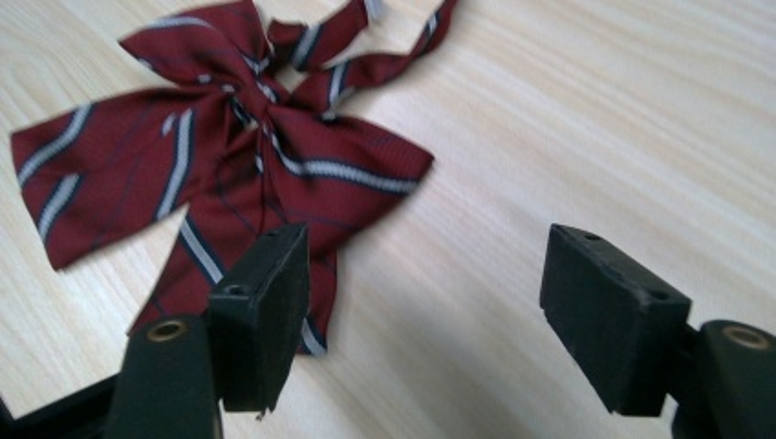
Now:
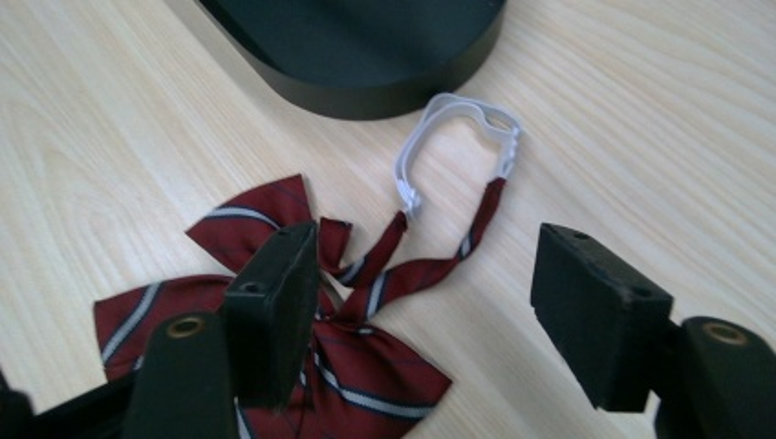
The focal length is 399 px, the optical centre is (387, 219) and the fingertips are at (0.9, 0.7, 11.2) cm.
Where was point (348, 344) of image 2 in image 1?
[309, 124]
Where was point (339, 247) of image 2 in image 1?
[293, 43]
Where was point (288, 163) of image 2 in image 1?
out of view
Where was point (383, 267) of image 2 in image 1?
[342, 54]
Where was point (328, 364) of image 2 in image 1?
[285, 143]
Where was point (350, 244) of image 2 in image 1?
[305, 36]
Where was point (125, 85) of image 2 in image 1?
out of view
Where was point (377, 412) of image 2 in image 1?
[352, 182]
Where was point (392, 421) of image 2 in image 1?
[370, 193]
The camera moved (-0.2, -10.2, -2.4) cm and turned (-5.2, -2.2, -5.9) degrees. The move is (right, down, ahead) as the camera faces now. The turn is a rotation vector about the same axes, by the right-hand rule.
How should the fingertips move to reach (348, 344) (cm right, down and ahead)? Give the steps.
Same point in image 1: (309, 124)
Lens distortion: small
With the camera's turn undone = (309, 124) rotated by (5.2, 2.2, 5.9) degrees = (335, 79)
Disparity in y = 79 − 344 = -265 px
Pixels from centre = 79 − 219 = -140 px
Depth = (focal length × move down − pixels from centre × move ahead) ÷ disparity = (399 × (-10.2) − (-140) × (-2.4)) ÷ (-265) = (-4069.8 − 336) ÷ (-265) = -4405.8 ÷ (-265) = 16.6 cm
Right of the camera = (x − centre x) × depth ÷ focal length = (348 − 387) × 16.6 ÷ 399 = -1.6 cm
Down from the camera = (y − centre y) × depth ÷ focal length = (344 − 219) × 16.6 ÷ 399 = 5.2 cm
From the fingertips = (right, down, depth) − fingertips = (-1.6, 5.2, 16.6) − (0.9, 0.7, 11.2) = (-2.5, 4.5, 5.4) cm
Between the fingers? no
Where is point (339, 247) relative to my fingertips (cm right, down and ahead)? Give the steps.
Same point in image 1: (293, 43)
Lens distortion: small
With the camera's turn undone = (293, 43) rotated by (5.2, 2.2, 5.9) degrees = (326, -9)
Disparity in y = -9 − 247 = -256 px
Pixels from centre = -9 − 219 = -228 px
Depth = (focal length × move down − pixels from centre × move ahead) ÷ disparity = (399 × (-10.2) − (-228) × (-2.4)) ÷ (-256) = (-4069.8 − 547.2) ÷ (-256) = -4617 ÷ (-256) = 18.0 cm
Right of the camera = (x − centre x) × depth ÷ focal length = (339 − 387) × 18.0 ÷ 399 = -2.2 cm
Down from the camera = (y − centre y) × depth ÷ focal length = (247 − 219) × 18.0 ÷ 399 = 1.3 cm
From the fingertips = (right, down, depth) − fingertips = (-2.2, 1.3, 18.0) − (0.9, 0.7, 11.2) = (-3.1, 0.6, 6.8) cm
Between the fingers? no
